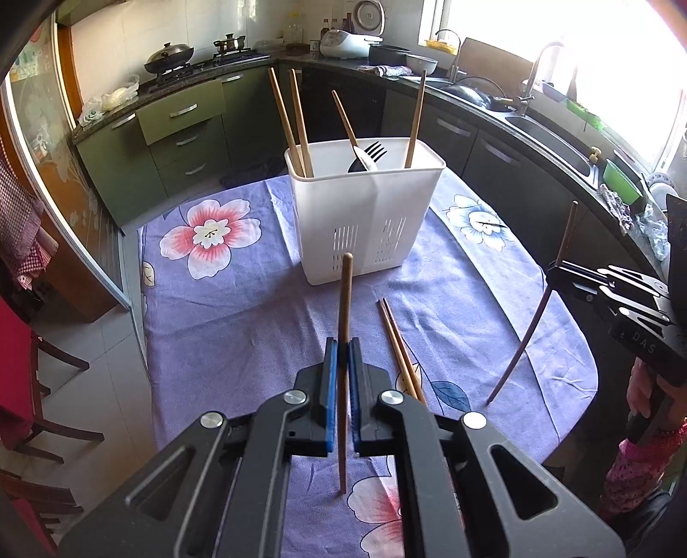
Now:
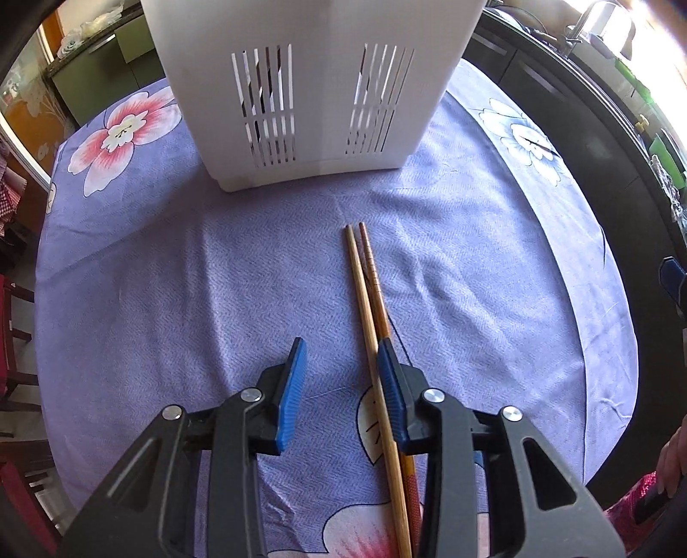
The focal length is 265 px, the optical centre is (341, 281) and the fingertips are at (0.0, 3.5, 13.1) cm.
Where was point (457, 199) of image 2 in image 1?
[432, 278]
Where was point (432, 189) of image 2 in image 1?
[418, 275]
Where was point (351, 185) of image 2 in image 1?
[378, 279]
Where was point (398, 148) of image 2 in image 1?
[399, 256]
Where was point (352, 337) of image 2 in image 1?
[389, 351]
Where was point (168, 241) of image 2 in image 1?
[283, 312]
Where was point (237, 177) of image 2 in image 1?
[322, 278]
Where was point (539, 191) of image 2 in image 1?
[487, 259]
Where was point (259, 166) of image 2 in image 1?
[334, 273]
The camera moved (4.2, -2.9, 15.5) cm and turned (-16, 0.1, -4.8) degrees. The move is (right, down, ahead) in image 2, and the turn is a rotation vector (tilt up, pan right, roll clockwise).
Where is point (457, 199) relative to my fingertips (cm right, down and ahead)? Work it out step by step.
Same point in image 1: (432, 278)
Lens distortion: too large to triangulate
Estimated depth ≈ 16.8 cm
Right of the camera ≈ 8.2 cm
Down from the camera ≈ -5.8 cm
Offset = (right, down, depth) - fingertips = (8.2, -5.8, 16.8) - (0.0, 3.5, 13.1) = (8.2, -9.3, 3.7) cm
Between the fingers? no
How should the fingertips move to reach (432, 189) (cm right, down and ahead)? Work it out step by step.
Same point in image 1: (418, 275)
Lens distortion: too large to triangulate
Estimated depth ≈ 16.9 cm
Right of the camera ≈ 6.3 cm
Down from the camera ≈ -6.4 cm
Offset = (right, down, depth) - fingertips = (6.3, -6.4, 16.9) - (0.0, 3.5, 13.1) = (6.3, -9.9, 3.8) cm
Between the fingers? no
